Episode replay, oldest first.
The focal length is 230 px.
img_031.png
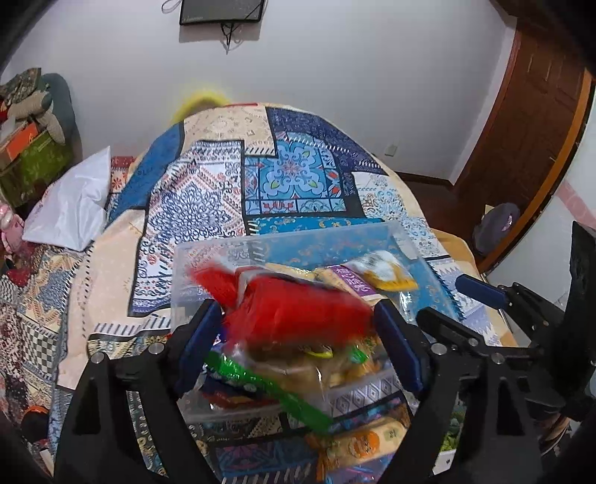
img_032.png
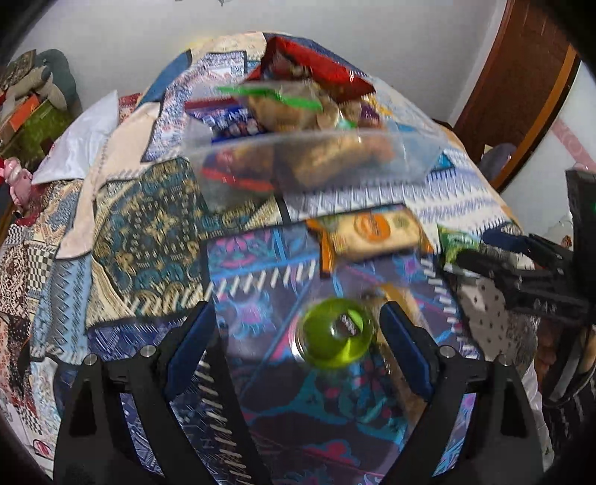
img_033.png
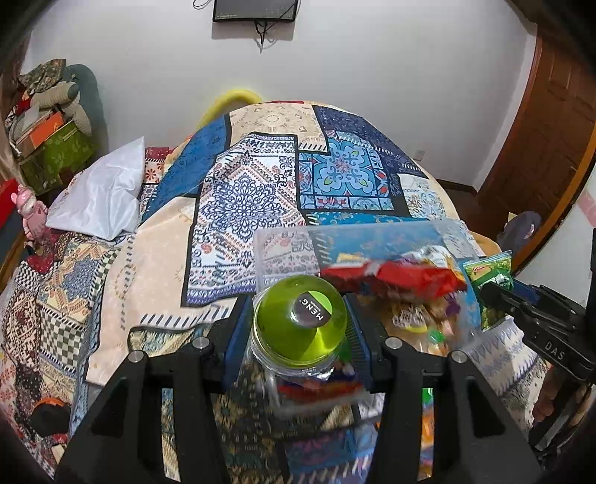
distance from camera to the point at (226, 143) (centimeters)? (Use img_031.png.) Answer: Around 39.4 cm
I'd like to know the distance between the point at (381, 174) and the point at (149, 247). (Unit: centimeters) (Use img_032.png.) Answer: Around 24.0 cm
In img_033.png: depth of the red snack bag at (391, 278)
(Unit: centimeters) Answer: Around 13.8 cm
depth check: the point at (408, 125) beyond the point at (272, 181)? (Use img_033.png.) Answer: Yes
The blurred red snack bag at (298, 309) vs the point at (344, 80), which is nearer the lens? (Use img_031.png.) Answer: The blurred red snack bag at (298, 309)
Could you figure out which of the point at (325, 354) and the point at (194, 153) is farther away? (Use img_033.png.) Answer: The point at (194, 153)
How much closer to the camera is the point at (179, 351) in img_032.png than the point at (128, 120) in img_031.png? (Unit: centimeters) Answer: 84.7 cm
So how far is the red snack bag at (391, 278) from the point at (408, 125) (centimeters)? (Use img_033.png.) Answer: Around 155.0 cm
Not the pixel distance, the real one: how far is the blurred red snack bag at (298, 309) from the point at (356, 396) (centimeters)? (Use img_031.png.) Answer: Around 15.5 cm
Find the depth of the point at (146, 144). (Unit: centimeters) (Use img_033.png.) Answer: Around 110.6 cm
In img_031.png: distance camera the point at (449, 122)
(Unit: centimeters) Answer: Around 135.7 cm
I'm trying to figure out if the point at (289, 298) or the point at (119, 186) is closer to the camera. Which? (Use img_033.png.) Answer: The point at (289, 298)
